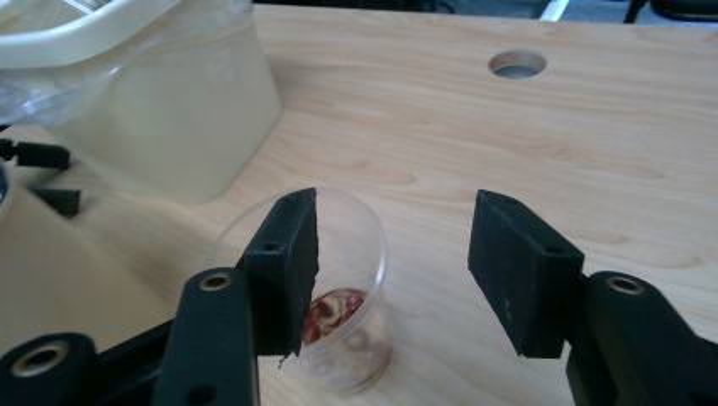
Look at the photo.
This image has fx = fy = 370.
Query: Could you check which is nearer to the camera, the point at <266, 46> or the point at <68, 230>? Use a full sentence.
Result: Looking at the point at <266, 46> and the point at <68, 230>, the camera sits closer to the point at <68, 230>.
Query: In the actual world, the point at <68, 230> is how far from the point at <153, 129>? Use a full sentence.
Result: Taking depth into account, the point at <68, 230> and the point at <153, 129> are 9.8cm apart.
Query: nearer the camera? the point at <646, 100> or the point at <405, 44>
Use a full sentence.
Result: Of the two, the point at <646, 100> and the point at <405, 44>, the one nearest the camera is the point at <646, 100>.
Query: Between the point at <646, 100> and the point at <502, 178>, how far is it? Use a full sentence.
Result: The point at <502, 178> and the point at <646, 100> sit about 13.1cm from each other.
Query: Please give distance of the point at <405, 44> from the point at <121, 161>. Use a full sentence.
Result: In the real scene, the point at <405, 44> and the point at <121, 161> are separated by 29.9cm, point to point.
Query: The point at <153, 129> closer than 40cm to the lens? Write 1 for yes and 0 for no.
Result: 1
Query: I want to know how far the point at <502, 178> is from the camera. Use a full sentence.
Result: The camera sees the point at <502, 178> at a depth of 25.5cm.
